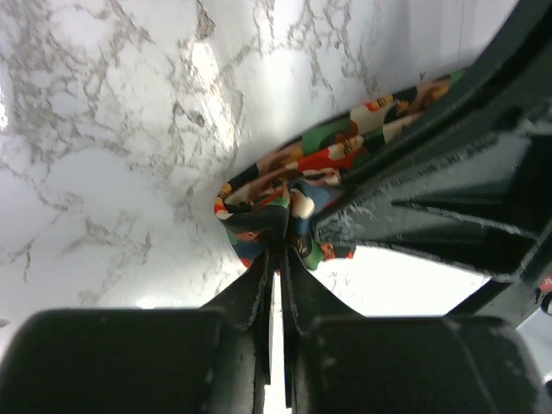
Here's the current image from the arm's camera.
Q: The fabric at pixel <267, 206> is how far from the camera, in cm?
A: 13.0
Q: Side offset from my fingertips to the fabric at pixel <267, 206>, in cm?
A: left 0.3
